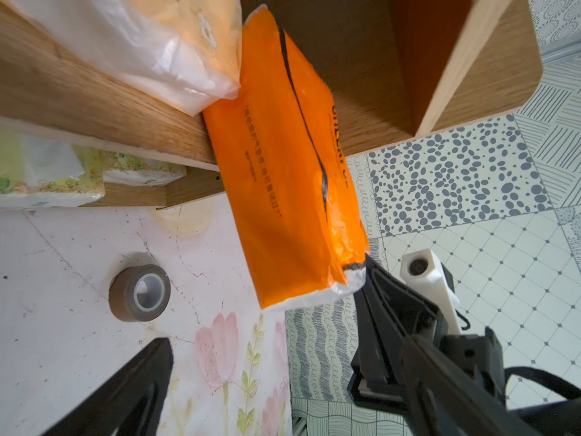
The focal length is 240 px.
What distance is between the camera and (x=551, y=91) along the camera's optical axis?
1.855 ft

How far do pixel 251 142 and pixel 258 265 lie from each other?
0.237 feet

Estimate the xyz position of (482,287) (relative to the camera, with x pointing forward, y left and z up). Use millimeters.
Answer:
(535, -414, -139)

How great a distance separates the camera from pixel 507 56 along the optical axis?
185mm

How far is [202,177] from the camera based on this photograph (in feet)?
0.964

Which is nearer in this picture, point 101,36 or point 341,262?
point 101,36

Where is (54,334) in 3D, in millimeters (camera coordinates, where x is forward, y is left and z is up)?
(210, 205, -94)

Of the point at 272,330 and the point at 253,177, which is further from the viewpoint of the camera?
the point at 272,330

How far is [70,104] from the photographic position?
0.095m

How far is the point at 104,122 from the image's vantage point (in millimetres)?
106

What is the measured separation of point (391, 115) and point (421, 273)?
0.484ft

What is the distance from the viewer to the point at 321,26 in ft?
0.769

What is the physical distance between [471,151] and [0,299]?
2.676ft

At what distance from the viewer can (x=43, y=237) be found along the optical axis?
21.3 cm

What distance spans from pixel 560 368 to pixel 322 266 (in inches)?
24.55

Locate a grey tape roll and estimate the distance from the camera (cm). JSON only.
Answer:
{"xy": [139, 292], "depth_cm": 26.1}

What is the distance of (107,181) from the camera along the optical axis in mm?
240

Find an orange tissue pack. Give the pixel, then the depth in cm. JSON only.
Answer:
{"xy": [283, 181], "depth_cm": 14.3}

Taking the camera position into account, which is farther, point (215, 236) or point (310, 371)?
point (310, 371)
